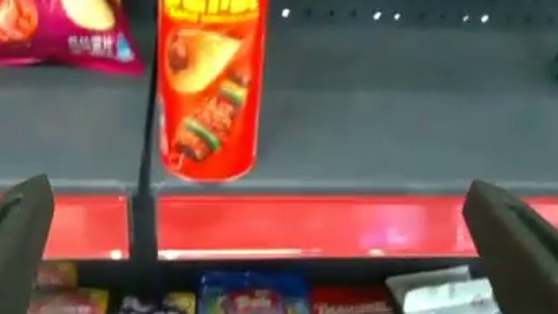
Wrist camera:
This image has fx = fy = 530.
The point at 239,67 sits 0.305 m from the camera.
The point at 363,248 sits 0.355 m from the camera.
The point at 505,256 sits 0.113 m from the camera.
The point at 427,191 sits 0.352 m from the camera.
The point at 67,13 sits 0.439 m from the camera.
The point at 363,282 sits 0.829 m from the camera.
